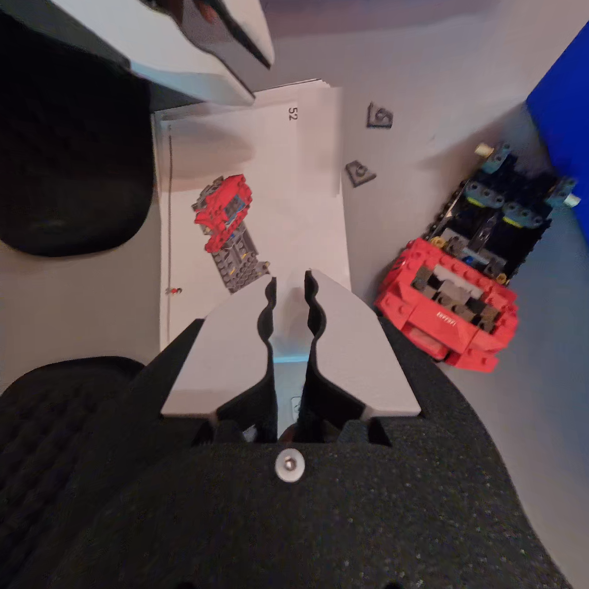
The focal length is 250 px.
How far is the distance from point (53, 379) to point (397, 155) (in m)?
0.275

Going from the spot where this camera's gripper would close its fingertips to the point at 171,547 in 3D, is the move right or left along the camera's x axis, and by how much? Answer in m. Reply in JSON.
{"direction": "left", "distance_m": 0.019}

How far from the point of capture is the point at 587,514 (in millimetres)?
142

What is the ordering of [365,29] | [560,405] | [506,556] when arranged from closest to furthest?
[506,556] → [560,405] → [365,29]

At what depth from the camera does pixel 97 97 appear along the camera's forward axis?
0.172 meters

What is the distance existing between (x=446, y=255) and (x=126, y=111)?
23.5 cm

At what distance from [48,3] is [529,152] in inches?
9.98

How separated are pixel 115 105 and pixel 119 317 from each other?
0.490ft

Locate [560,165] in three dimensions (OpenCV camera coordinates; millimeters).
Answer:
(158, -76, 146)

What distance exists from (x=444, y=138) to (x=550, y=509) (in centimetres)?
23.4

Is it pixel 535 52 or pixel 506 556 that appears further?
pixel 535 52

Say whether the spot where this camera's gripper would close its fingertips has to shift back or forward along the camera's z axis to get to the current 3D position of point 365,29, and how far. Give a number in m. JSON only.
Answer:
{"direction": "forward", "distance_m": 0.027}

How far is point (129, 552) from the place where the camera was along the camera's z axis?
40mm

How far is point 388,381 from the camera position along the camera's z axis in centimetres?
7.1

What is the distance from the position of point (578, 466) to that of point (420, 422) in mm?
173

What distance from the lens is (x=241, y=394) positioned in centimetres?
6.7

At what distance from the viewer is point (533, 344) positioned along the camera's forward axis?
15.0cm

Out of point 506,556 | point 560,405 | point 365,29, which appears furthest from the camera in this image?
point 365,29

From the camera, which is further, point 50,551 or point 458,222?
point 458,222

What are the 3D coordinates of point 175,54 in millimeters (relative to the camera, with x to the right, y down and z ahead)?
(-54, -108, 111)

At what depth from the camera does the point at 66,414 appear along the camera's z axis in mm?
161

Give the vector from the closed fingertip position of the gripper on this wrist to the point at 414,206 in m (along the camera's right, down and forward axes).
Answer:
(0.080, -0.048, 0.018)

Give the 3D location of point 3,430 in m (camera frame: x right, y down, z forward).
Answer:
(-0.194, 0.091, 0.165)

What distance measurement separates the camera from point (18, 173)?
6.80 inches

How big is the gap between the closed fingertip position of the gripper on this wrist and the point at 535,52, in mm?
213

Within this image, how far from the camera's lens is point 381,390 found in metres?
0.068

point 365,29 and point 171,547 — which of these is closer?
point 171,547
